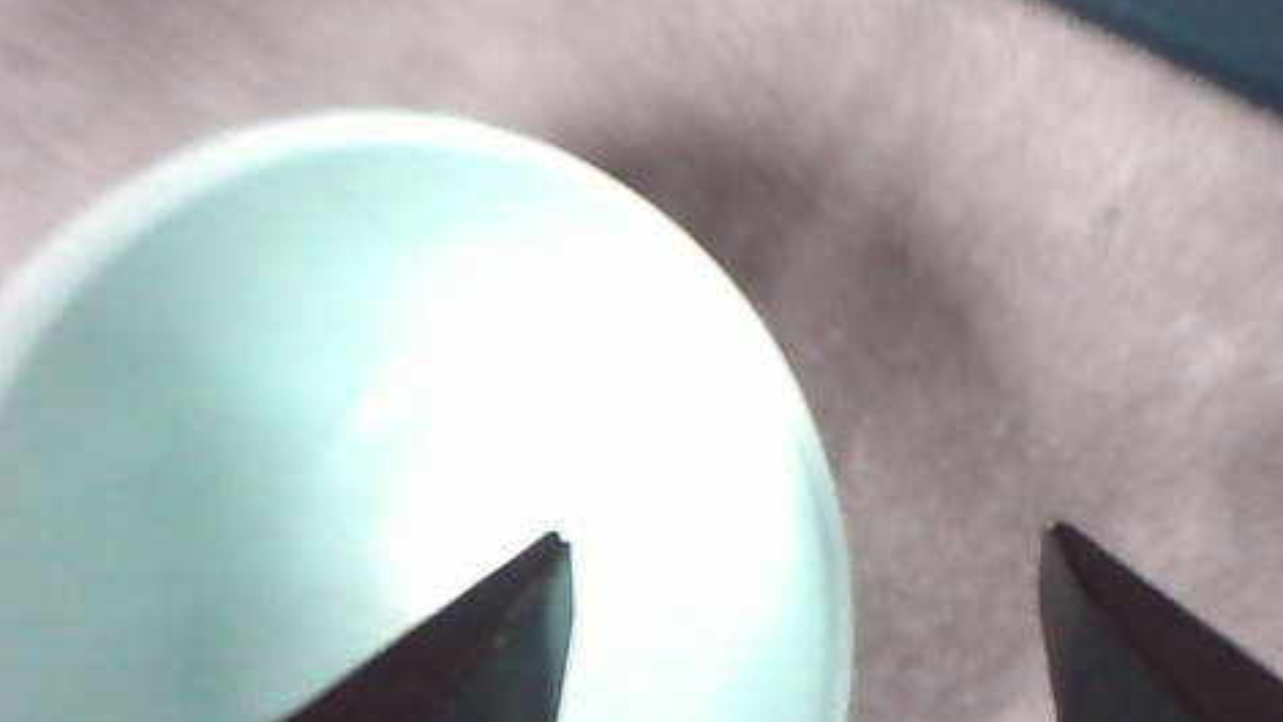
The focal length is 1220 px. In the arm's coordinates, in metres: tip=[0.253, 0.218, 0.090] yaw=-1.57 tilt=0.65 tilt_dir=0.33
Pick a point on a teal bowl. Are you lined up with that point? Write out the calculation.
Teal bowl: pixel (336, 358)
Going straight down, the gripper lands at: (908, 571)
Offset right in the picture ≈ -0.085 m
Offset up in the picture ≈ 0.031 m
Picture right, in the arm's axes = (cos(yaw), sin(yaw)) = (cos(-1.57), sin(-1.57)) = (0.001, -1.000)
Picture up, in the arm's axes = (-sin(yaw), cos(yaw)) = (1.000, 0.001)
Move = offset right × picture right + offset up × picture up = -0.085 × (0.001, -1.000) + 0.031 × (1.000, 0.001) = (0.031, 0.085) m
Target = tip + move = (0.253, 0.218) + (0.031, 0.085) = (0.284, 0.303) m
Distance to move = √(0.031² + 0.085²) = 0.090 m
Lined up (within 0.02 m)? 0.090 ≥ 0.02, so no
